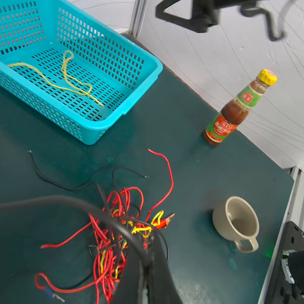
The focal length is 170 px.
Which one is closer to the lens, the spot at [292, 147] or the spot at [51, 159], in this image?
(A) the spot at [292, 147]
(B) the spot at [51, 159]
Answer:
B
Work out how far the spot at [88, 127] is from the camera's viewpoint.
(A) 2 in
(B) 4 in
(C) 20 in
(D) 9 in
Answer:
D
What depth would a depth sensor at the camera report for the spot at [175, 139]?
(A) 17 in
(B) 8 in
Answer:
A
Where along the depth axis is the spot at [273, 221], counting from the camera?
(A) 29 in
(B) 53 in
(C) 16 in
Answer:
C
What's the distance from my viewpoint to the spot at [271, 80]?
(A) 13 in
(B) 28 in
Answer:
A
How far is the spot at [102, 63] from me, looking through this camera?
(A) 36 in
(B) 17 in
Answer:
B
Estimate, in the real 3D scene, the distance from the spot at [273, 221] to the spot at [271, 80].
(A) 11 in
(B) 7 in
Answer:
A
